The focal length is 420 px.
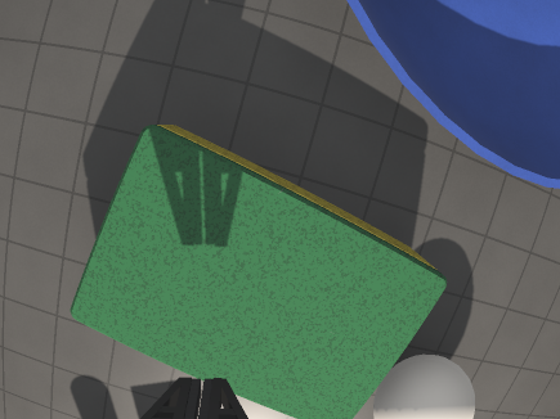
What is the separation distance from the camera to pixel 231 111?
0.146m

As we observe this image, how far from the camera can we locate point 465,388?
0.456 feet

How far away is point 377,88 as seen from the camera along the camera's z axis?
0.485 feet

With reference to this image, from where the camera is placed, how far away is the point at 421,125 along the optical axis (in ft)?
0.498

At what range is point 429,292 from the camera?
12.7 centimetres

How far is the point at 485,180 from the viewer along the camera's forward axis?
15.8cm

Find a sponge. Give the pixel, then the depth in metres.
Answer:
(251, 280), 0.122 metres

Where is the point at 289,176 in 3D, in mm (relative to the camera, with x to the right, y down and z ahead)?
(3, -12, 152)

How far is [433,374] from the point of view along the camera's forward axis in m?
0.142

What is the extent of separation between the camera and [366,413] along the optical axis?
0.176 metres

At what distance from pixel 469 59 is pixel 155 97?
0.117 meters

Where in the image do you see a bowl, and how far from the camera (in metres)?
(511, 50), 0.144 metres

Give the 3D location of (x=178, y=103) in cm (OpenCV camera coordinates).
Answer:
(-3.6, -3.8, 14.4)

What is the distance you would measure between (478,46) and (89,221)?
165 mm

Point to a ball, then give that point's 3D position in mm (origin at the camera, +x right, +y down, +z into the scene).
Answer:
(424, 405), at (54, 69, 134)
